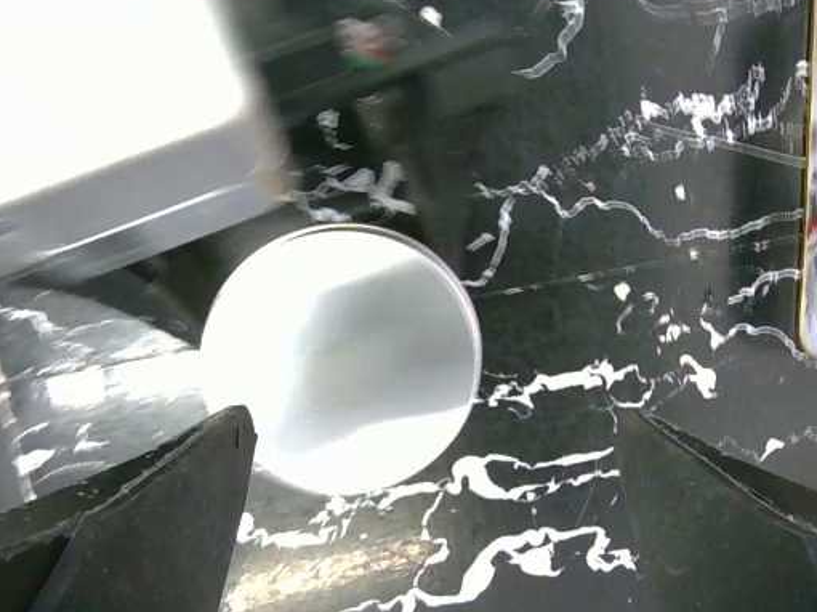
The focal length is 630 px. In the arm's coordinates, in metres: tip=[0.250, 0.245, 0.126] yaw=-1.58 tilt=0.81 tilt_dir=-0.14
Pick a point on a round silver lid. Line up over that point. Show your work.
Round silver lid: at (343, 332)
Where the gripper would land: (414, 391)
Gap right in the picture ≈ -0.021 m
Gap up in the picture ≈ 0.019 m
Picture right, in the arm's axes = (cos(yaw), sin(yaw)) = (cos(-1.58), sin(-1.58)) = (-0.009, -1.000)
Picture up, in the arm's axes = (-sin(yaw), cos(yaw)) = (1.000, -0.009)
Move = gap right × picture right + gap up × picture up = -0.021 × (-0.009, -1.000) + 0.019 × (1.000, -0.009) = (0.019, 0.021) m
New position = tip + move = (0.250, 0.245) + (0.019, 0.021) = (0.269, 0.266) m
Length of the move = √(0.019² + 0.021²) = 0.028 m
Lined up to begin with (within 0.02 m)? 0.028 ≥ 0.02, so no
